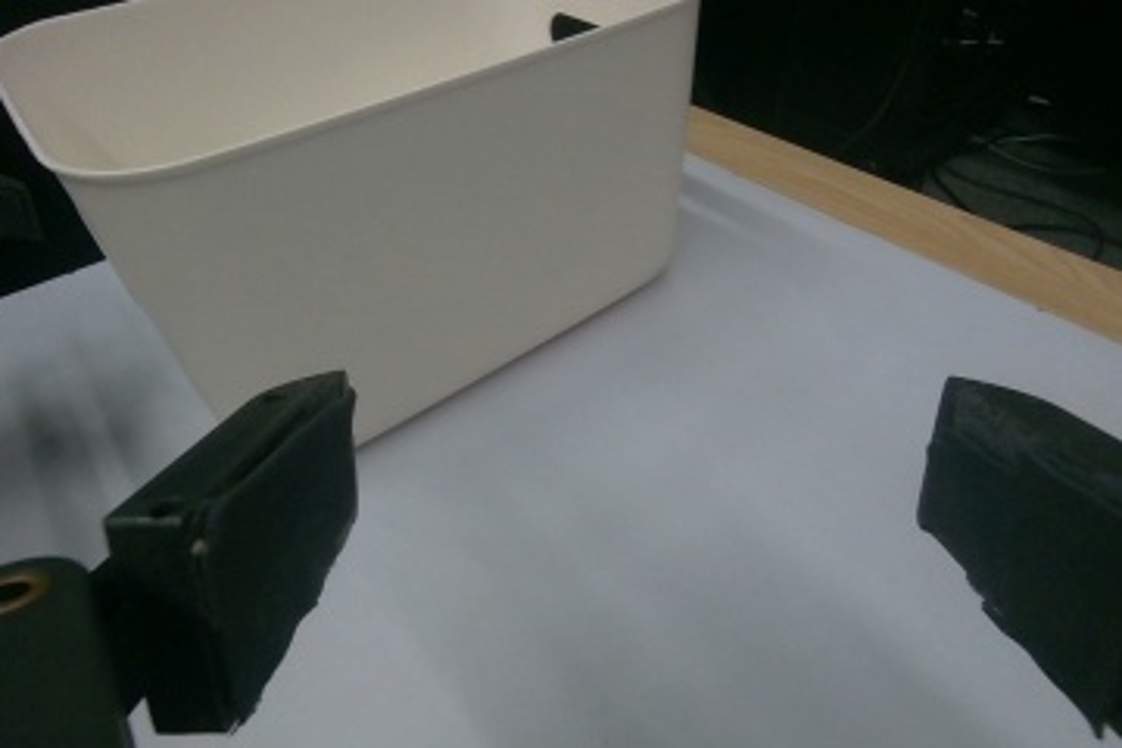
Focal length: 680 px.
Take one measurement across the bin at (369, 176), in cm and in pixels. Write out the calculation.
Actual size ≈ 24.3 cm
Opposite edges: (85, 219), (674, 219)
Size in pixels = 674 - 85 = 589 px
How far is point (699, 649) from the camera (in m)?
0.230
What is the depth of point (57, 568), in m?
0.060
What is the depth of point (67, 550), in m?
0.270
